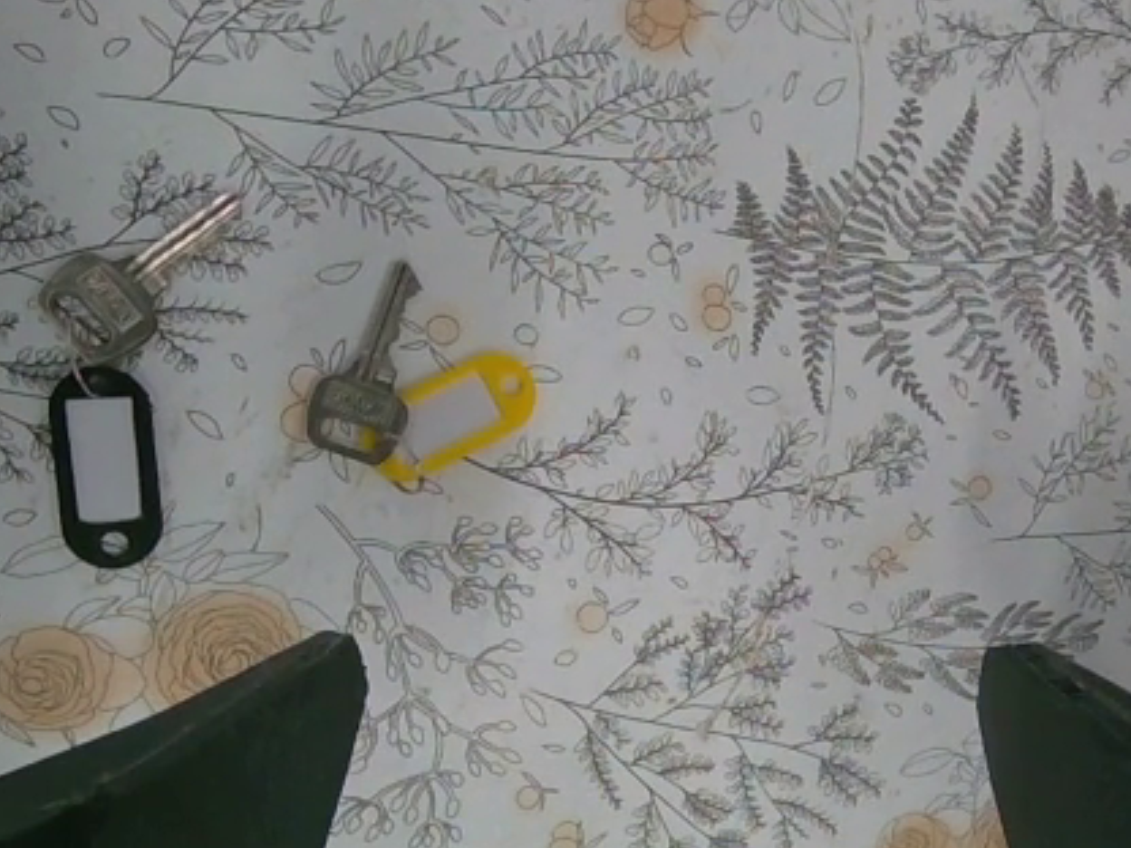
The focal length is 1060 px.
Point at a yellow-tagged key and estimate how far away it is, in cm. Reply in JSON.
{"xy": [471, 406], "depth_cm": 28.3}
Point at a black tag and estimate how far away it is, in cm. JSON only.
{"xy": [101, 411], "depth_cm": 25.0}
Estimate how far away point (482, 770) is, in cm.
29.5
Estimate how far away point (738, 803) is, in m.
0.325
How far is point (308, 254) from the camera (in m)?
0.265
